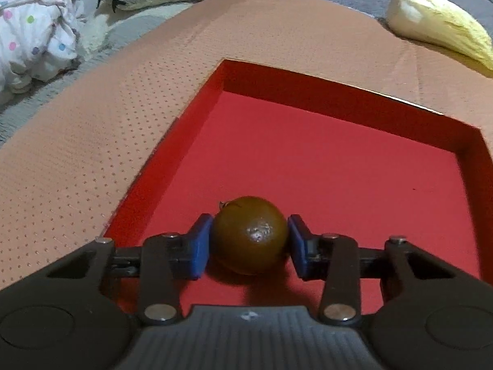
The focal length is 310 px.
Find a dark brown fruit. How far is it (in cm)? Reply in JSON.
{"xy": [250, 235], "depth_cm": 12.6}
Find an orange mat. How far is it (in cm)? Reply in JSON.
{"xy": [60, 148], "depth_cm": 21.1}
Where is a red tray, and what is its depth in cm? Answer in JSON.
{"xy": [353, 155], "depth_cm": 22.2}
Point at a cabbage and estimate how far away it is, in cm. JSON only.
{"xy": [450, 30], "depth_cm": 34.1}
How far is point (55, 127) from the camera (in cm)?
22.7
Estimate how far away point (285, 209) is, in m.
0.188
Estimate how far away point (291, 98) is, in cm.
25.1
